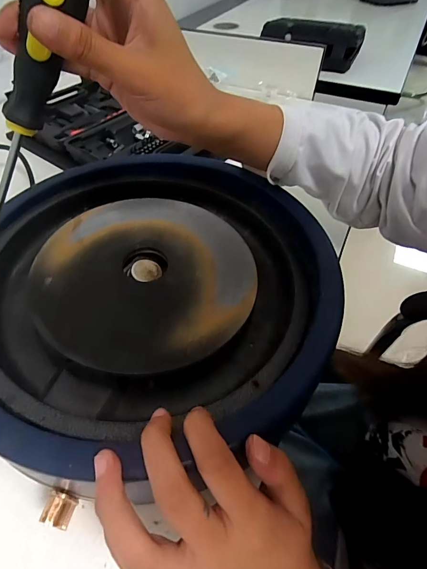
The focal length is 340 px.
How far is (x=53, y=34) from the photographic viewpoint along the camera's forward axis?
5.91 inches

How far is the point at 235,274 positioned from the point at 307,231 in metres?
0.073

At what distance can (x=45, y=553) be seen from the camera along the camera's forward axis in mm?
227

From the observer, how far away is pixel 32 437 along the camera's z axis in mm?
181

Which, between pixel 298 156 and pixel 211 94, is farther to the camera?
pixel 298 156

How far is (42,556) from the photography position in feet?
0.742

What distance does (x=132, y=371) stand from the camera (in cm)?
22.4

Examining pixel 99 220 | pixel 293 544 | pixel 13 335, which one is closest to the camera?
pixel 293 544

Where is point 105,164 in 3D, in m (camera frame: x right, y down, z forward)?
(-0.114, -0.127, 0.342)

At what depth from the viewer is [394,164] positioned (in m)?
0.299

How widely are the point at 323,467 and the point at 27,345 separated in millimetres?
336

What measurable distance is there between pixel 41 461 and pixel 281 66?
2.346 feet

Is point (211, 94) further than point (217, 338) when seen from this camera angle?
No

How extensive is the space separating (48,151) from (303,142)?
16.32 inches

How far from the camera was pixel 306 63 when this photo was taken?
2.018 feet

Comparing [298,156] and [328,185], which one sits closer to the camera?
[298,156]

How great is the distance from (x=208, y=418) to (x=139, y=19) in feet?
0.705

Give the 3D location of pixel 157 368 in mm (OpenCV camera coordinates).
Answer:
(-38, 55, 227)

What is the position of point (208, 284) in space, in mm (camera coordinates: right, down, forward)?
(-5, -1, 271)

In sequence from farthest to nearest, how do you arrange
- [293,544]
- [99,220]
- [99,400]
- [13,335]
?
1. [99,220]
2. [13,335]
3. [99,400]
4. [293,544]

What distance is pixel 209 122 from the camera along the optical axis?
21.0cm

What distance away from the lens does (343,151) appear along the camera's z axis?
286 mm

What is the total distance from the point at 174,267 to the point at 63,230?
110 mm
